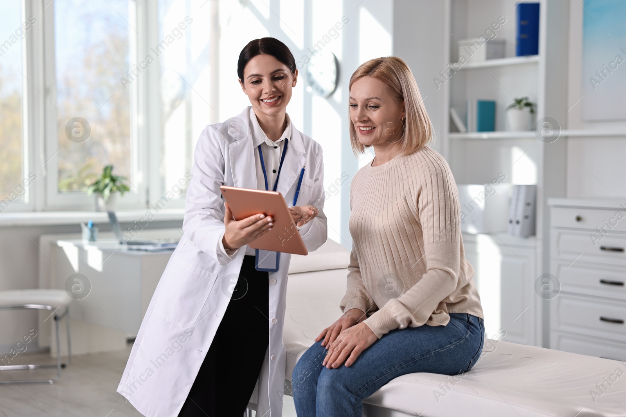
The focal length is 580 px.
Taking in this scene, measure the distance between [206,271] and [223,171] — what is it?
0.28m

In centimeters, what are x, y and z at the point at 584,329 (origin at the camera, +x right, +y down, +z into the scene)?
(139, 62, 299)

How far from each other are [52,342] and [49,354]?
0.11 metres

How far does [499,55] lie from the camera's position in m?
3.63

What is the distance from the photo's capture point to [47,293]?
3148mm

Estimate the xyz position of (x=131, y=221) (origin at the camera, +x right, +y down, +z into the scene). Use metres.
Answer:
(-1.24, 0.09, 3.98)

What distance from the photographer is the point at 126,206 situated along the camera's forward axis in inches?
168

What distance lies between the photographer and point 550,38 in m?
3.26

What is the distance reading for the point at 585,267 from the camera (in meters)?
3.00

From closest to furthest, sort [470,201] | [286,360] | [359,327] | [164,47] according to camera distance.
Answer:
[359,327] → [286,360] → [470,201] → [164,47]

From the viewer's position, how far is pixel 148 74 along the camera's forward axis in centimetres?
432

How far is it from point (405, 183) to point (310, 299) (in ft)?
2.52

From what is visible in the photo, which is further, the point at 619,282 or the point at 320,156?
the point at 619,282

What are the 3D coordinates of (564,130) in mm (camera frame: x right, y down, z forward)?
(1427, -444, 3314)

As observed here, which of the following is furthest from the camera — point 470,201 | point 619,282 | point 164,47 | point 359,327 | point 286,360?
point 164,47

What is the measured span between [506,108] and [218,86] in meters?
2.28

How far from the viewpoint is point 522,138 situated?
11.9ft

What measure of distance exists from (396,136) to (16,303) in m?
2.35

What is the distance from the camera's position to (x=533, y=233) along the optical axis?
10.8 feet

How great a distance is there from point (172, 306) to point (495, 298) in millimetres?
2365

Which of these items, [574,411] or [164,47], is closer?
[574,411]

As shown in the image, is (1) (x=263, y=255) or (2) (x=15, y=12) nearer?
(1) (x=263, y=255)

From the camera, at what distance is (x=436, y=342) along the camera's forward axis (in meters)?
1.39
